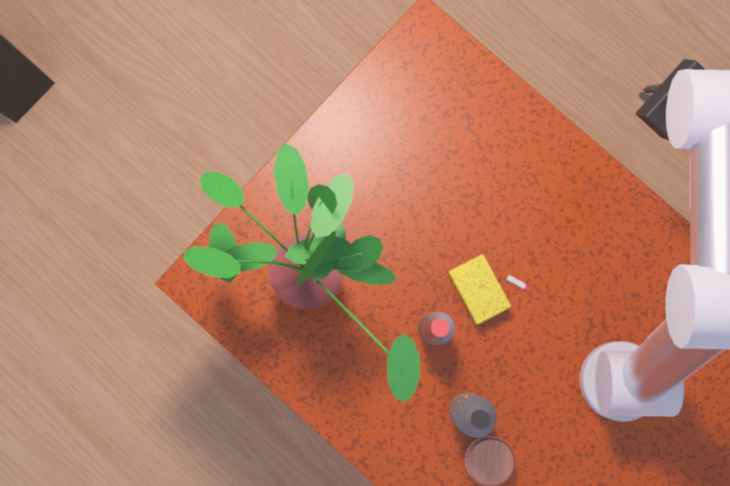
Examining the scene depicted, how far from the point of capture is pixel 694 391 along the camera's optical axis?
159.4cm

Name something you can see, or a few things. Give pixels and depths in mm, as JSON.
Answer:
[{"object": "battery", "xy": [518, 282], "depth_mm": 1603}, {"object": "sponge", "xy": [479, 289], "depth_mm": 1575}]

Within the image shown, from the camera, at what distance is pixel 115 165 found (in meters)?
2.26

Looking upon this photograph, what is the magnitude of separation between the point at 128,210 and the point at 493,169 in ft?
3.39

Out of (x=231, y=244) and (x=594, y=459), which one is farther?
(x=594, y=459)

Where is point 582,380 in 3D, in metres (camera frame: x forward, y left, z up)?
(1.567, -0.383, -0.243)

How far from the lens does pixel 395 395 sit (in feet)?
4.08

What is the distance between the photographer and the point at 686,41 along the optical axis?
2302 millimetres

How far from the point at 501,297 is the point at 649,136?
0.93m

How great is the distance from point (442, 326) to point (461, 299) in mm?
148

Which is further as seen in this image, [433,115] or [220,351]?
[220,351]

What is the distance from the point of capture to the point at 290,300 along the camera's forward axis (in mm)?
1494

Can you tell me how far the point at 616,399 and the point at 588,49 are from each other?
3.811 feet

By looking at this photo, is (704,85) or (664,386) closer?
(704,85)

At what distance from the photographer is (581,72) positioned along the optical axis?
7.518ft

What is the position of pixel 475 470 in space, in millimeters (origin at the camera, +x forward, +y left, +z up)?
(1542, -192, -394)

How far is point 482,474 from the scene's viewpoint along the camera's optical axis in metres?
1.54

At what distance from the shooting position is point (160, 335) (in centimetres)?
221.0
